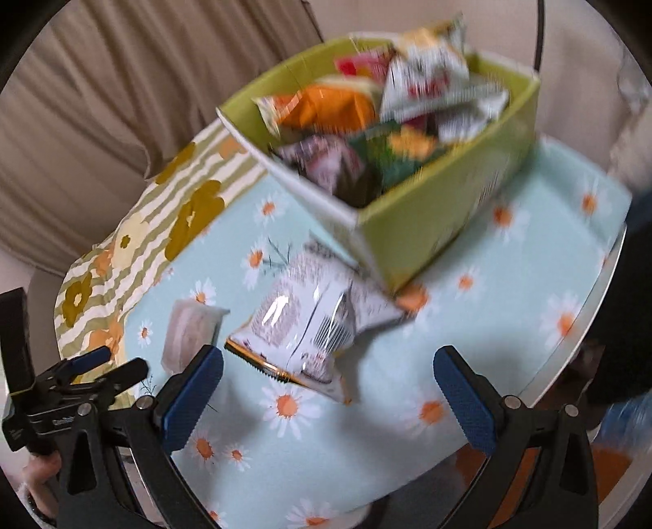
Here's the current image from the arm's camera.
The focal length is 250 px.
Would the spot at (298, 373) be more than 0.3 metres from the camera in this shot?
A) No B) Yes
A
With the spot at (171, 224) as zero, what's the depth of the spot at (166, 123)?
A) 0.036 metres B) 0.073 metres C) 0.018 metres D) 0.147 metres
D
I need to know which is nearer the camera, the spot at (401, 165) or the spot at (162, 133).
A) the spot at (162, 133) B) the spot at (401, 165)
B
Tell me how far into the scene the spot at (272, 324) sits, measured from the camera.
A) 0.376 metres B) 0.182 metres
B
